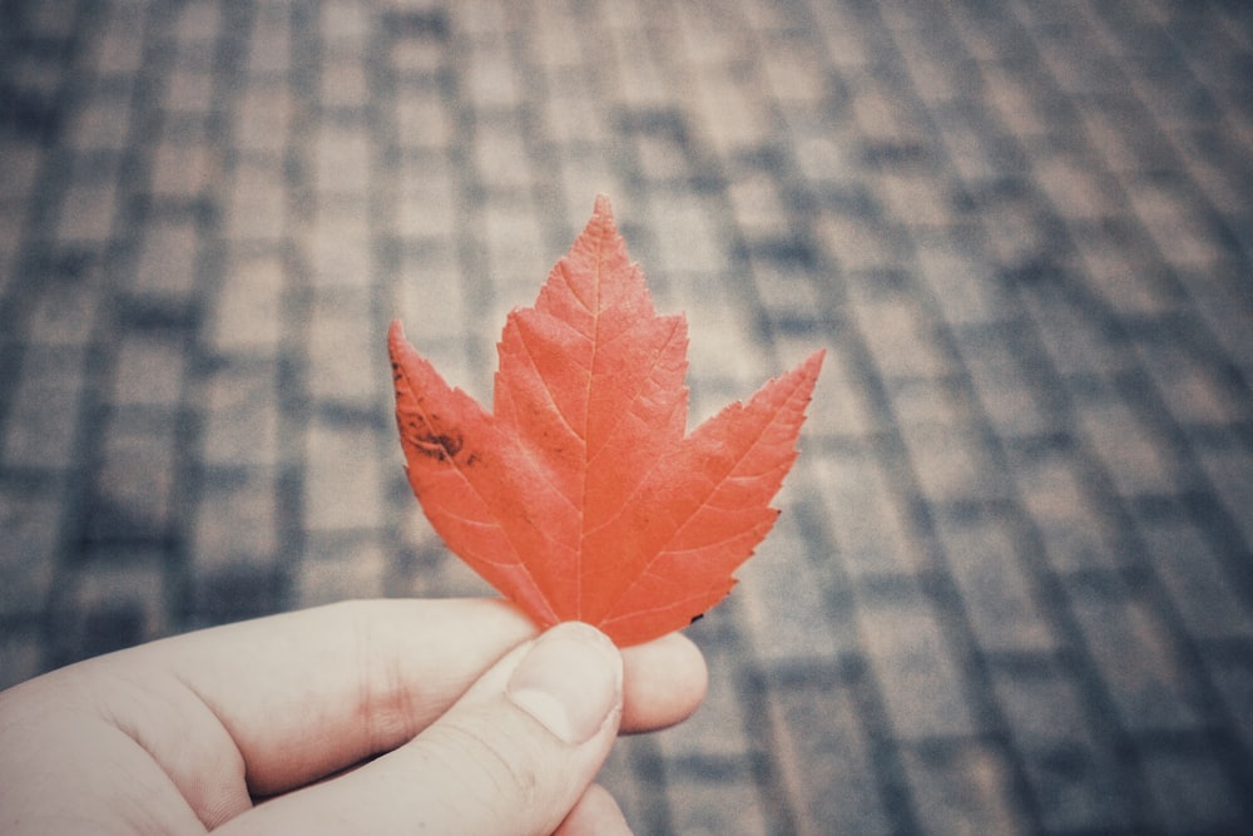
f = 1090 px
Of the surface at <561, 438> and the surface at <1003, 415>, which sits deeper in the scene?
Answer:
the surface at <1003, 415>
How far is the stone brick near <1134, 659> from me, looking through this camera? (in cm)
Answer:
108.5 cm
Depth reading at the surface at <325, 493>? (in cm)
Answer:
110.5 cm
What's the distance from my viewpoint to the surface at <70, 503>? (in cm)
Answer:
107.2 cm
Tell me the distance between the stone brick near <1134, 659> and the surface at <325, 493>. (in cm)
Answer:
83.0 cm
Kindly provide the distance between the surface at <1003, 415> and the surface at <561, 438>. (in cm)
Answer:
75.5 cm
